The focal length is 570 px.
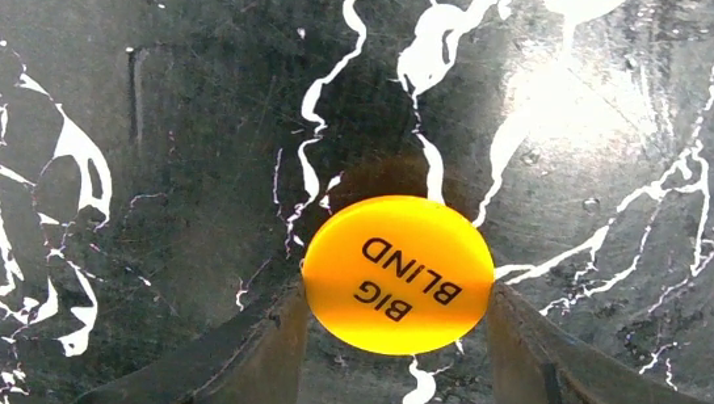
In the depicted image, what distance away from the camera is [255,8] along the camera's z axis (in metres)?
0.12

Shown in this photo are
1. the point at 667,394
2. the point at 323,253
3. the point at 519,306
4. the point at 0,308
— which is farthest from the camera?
the point at 0,308

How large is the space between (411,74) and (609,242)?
7.1 centimetres

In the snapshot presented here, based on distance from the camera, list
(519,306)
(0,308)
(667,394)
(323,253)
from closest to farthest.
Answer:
(667,394) → (519,306) → (323,253) → (0,308)

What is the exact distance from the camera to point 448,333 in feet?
0.48

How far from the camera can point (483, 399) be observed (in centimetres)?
17.9

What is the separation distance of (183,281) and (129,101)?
5.2 centimetres

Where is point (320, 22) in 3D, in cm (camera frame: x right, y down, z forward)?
(-0.7, -3.8, 12.4)

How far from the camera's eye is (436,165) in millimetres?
139

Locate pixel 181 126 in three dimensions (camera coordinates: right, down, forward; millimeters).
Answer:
(-41, -18, 138)

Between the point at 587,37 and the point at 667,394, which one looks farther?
the point at 587,37

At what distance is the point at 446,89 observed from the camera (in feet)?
0.43

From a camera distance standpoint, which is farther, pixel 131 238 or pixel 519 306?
pixel 131 238

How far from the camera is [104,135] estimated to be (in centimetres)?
14.0

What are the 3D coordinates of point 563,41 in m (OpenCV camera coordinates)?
(0.046, -0.035, 0.123)

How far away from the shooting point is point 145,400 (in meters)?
0.07

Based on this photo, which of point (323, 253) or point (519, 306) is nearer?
point (519, 306)

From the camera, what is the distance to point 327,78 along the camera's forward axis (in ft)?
0.43

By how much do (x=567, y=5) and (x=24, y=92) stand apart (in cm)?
12.3

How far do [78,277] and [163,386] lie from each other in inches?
3.75

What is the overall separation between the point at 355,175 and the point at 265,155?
2.2cm

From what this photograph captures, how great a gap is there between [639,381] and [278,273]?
0.330ft

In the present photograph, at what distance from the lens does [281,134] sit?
0.14 meters
